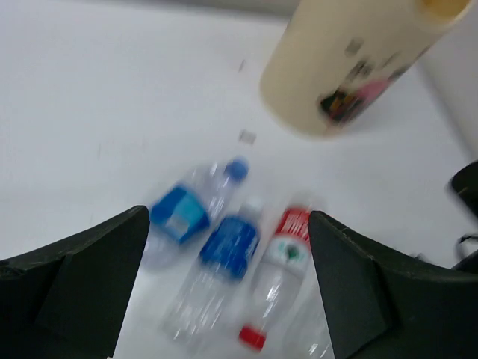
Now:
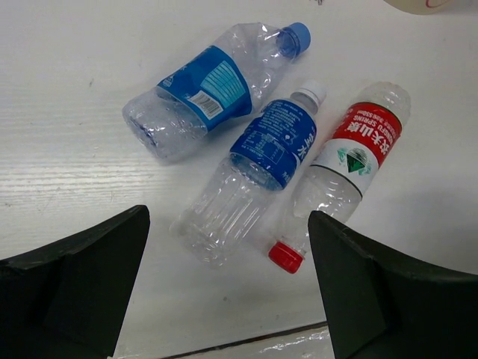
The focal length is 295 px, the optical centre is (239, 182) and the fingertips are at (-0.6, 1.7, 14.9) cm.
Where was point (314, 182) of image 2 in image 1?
[265, 272]
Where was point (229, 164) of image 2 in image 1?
[198, 267]
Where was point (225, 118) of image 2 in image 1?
[192, 233]
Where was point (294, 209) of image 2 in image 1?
[253, 297]
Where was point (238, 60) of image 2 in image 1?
[198, 191]
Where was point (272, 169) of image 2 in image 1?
[229, 266]
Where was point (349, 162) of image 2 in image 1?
[288, 253]
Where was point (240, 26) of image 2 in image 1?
[197, 167]
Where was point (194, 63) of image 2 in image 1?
[167, 197]
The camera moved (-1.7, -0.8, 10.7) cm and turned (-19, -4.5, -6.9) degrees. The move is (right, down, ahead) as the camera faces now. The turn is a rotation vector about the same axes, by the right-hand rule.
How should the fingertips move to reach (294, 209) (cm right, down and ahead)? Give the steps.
Same point in image 1: (253, 297)
Lens distortion: small
Corrected for the turn = (253, 297) rotated by (19, 4.5, 6.9) degrees = (267, 196)
Parallax in x = 267 - 294 = -27 px
Pixels from centre = 267 - 239 = 28 px
Depth = (focal length · move right - pixels from centre · move ahead) / parallax = (295 · (-1.7) - 28 · 10.7) / (-27) = (-501.5 - 299.6) / (-27) = -801.1 / (-27) = 29.7 cm
Right of the camera = (x - centre x) · depth / focal length = (294 - 239) · 29.7 / 295 = 5.5 cm
Down from the camera = (y - centre y) · depth / focal length = (209 - 182) · 29.7 / 295 = 2.7 cm
From the fingertips = (right, down, depth) - fingertips = (5.5, 2.7, 29.7) - (-0.6, 1.7, 14.9) = (6.1, 1.0, 14.8) cm
Between the fingers? no
